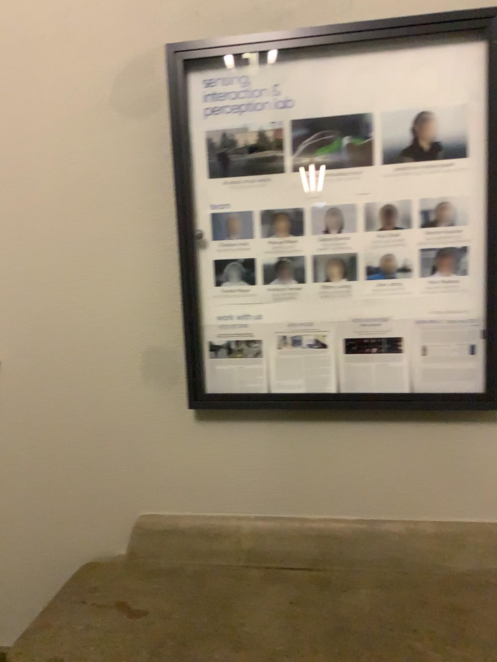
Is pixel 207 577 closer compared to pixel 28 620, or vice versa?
pixel 207 577

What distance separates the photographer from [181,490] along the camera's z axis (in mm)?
1925

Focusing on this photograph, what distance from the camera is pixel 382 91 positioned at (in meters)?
1.63

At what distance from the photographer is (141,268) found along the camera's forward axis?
6.04 ft

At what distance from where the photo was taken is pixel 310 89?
5.46 feet

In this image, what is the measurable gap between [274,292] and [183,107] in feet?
2.06

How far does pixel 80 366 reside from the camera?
6.32 ft

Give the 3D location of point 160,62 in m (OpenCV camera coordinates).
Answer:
(-0.27, -0.83, 1.73)

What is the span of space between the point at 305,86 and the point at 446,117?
420mm

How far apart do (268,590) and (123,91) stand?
1611 millimetres

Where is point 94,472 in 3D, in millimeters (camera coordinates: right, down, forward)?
(-541, 495, 1973)

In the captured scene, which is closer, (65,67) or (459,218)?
(459,218)

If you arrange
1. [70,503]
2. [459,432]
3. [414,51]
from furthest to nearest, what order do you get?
[70,503] → [459,432] → [414,51]

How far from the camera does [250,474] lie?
73.9 inches

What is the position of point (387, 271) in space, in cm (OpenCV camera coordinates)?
(42, -18, 170)

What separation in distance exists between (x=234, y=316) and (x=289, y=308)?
18cm

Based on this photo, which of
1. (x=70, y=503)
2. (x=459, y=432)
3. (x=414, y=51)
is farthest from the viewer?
(x=70, y=503)

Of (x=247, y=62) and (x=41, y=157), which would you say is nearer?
(x=247, y=62)

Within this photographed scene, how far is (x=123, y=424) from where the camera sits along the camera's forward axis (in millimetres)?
1930

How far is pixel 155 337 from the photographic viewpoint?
73.4 inches

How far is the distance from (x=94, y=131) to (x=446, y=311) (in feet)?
4.09

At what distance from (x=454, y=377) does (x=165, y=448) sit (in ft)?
3.17

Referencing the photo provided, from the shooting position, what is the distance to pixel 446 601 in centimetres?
160
